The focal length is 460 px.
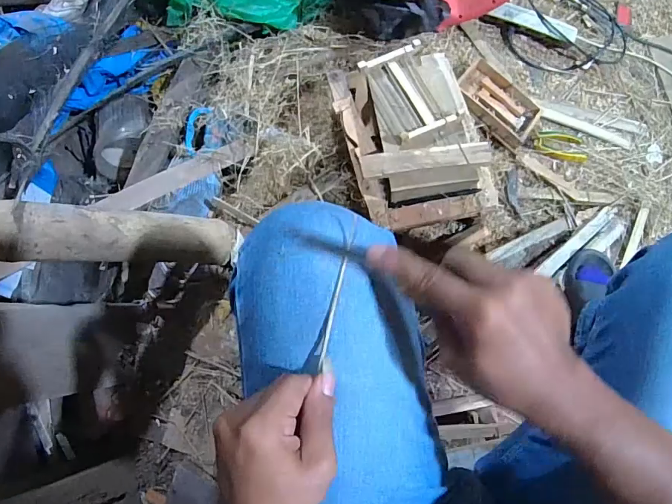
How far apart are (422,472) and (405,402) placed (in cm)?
8.7

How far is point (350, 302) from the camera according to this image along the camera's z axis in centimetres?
31.5

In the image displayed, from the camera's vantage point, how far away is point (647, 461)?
0.236 metres

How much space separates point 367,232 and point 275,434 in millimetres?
161

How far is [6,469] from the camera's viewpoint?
2.153 ft

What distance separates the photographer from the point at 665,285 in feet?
1.007

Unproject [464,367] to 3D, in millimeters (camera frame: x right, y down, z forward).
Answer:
(84, 72, 279)

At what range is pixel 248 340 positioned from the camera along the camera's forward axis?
0.345m

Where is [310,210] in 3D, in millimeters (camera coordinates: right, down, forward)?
(-19, -32, 352)

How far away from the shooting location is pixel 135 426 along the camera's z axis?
851mm

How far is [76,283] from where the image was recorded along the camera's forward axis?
0.824 metres

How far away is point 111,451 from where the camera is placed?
799 mm

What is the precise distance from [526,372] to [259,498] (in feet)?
0.609

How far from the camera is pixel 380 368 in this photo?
32.6cm

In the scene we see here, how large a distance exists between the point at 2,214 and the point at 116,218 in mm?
180

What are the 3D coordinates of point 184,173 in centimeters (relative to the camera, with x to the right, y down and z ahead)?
(-25.7, -14.2, 75.6)

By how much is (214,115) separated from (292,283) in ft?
1.903
